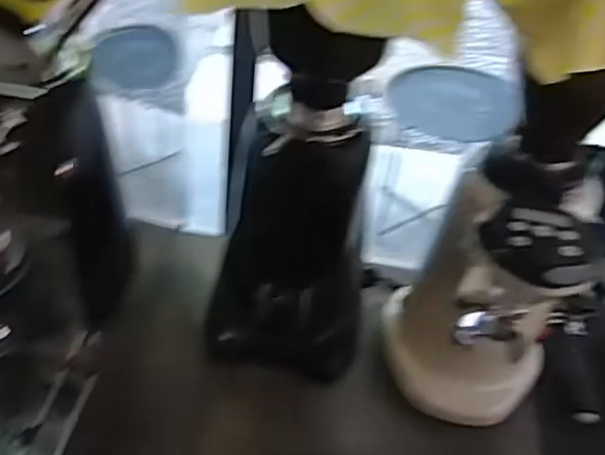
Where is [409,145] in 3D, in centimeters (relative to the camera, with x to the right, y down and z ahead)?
(35.8, -28.5, 245.2)

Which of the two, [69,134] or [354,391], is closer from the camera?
[69,134]

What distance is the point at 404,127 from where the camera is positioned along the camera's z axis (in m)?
2.397

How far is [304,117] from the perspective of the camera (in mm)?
785

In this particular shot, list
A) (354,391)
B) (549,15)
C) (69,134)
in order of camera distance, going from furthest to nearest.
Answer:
(354,391) → (69,134) → (549,15)

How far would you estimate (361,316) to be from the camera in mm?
993

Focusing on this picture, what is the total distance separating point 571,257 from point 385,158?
1802 mm

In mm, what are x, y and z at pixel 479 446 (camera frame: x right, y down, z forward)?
(224, 286, 912)

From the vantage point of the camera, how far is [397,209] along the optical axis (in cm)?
238.9

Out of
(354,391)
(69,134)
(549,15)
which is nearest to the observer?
(549,15)

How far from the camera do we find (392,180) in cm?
244.5

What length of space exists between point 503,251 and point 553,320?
41.6 centimetres

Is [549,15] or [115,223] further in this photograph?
[115,223]

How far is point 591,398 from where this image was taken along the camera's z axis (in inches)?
37.53

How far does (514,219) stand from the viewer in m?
0.703

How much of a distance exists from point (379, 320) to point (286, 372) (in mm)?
164

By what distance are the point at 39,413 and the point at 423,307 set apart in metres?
0.526

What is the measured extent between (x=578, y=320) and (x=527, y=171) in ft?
1.184

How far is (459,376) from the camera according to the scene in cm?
91.9

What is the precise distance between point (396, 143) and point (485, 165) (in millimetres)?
1689

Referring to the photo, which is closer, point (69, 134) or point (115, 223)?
point (69, 134)

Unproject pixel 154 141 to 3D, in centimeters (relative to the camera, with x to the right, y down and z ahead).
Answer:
(-35.8, -20.3, 158.3)

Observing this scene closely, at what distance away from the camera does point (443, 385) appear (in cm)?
93.3
